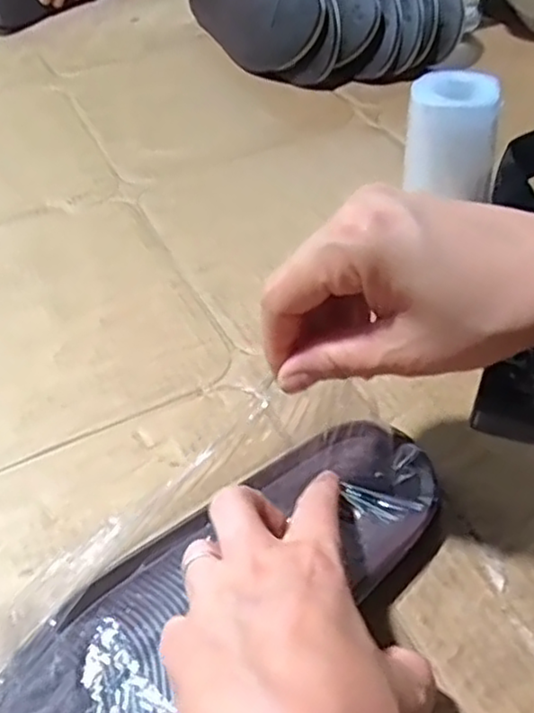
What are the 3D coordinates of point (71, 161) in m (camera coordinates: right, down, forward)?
(-0.178, -0.177, 0.614)

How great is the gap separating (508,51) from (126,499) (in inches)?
23.79

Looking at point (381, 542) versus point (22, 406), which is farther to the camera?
point (22, 406)

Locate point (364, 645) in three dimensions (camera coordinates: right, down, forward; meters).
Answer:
(0.033, 0.098, 0.239)

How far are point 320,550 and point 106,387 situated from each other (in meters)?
0.20

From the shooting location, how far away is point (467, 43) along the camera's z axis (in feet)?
2.39

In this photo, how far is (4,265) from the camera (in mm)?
519

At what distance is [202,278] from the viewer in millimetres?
491

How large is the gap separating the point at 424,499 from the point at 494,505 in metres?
0.04

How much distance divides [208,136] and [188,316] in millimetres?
241

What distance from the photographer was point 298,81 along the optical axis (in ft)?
2.26

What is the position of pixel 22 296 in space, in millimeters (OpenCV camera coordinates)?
(-176, -43, 490)

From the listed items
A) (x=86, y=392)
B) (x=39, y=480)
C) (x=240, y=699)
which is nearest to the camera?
(x=240, y=699)

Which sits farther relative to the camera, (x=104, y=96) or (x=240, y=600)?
(x=104, y=96)

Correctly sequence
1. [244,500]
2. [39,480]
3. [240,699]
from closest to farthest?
1. [240,699]
2. [244,500]
3. [39,480]

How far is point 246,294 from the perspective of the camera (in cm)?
47.1

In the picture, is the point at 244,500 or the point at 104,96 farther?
the point at 104,96

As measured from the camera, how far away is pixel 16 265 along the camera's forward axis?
1.701 feet

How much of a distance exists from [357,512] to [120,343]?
19.6 centimetres

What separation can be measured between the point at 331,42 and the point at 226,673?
607 mm

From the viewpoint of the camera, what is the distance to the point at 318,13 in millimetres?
652

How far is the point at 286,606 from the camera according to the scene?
239mm

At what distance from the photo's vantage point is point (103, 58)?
0.76 meters
